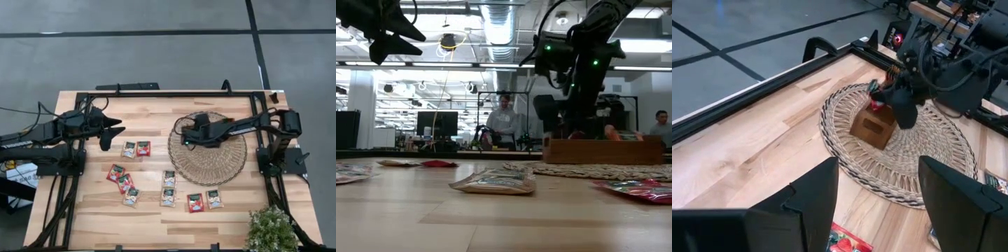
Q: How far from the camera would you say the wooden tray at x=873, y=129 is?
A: 0.443 m
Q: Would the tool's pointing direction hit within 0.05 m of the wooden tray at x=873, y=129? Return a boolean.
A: false
